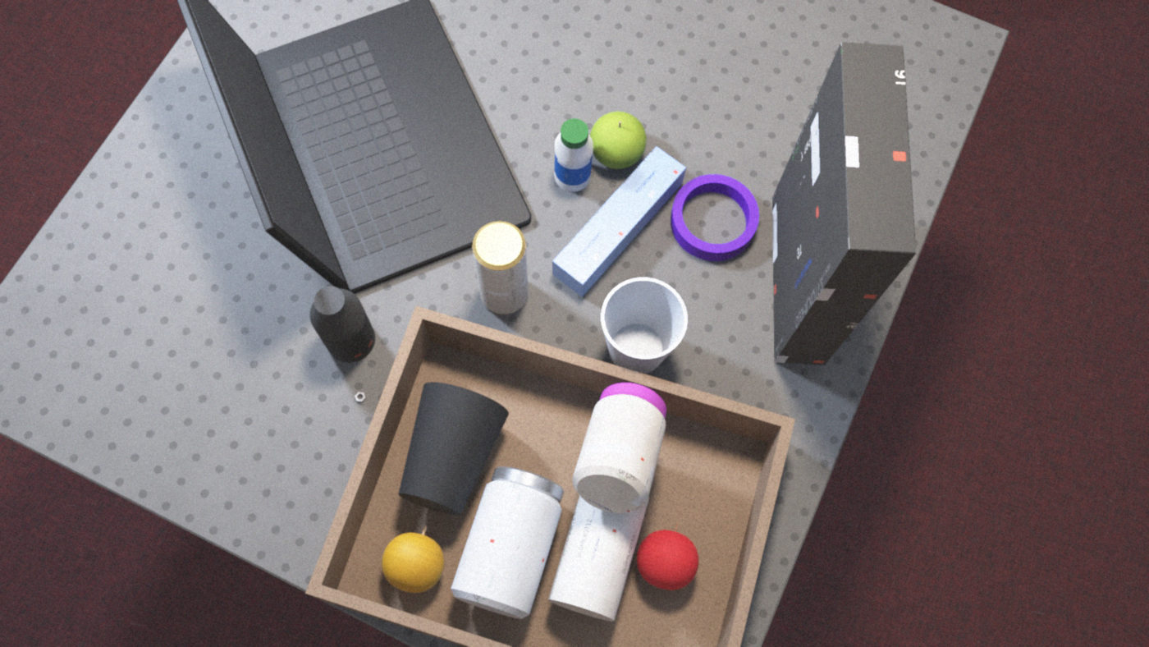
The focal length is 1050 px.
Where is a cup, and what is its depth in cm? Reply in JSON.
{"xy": [449, 446], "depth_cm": 101.8}
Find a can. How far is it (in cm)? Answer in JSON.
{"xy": [501, 267], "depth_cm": 103.4}
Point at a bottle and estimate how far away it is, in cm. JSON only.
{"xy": [342, 324], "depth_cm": 105.0}
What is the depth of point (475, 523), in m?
1.021
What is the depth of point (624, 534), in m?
1.017
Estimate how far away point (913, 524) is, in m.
1.872
